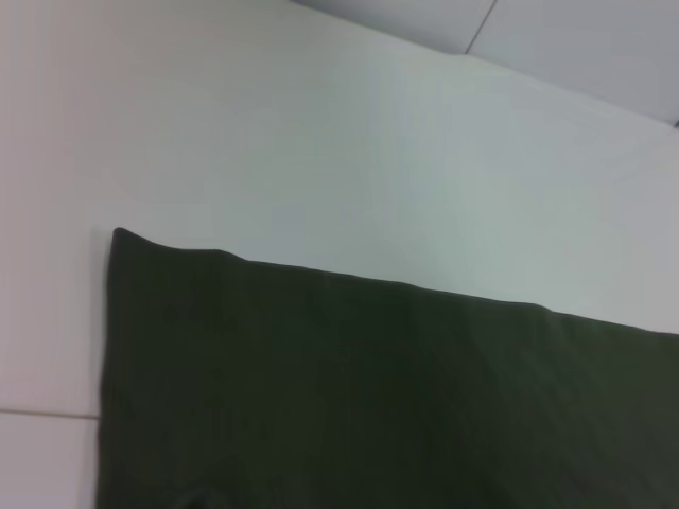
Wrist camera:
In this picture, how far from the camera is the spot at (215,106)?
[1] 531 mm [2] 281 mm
1
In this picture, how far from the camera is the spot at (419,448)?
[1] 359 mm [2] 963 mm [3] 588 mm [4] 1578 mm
1
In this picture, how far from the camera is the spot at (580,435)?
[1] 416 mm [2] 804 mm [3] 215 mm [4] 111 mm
1
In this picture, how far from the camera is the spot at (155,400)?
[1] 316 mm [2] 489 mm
1
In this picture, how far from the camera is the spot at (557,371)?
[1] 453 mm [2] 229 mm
1
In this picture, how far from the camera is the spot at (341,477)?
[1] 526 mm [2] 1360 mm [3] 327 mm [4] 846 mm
3
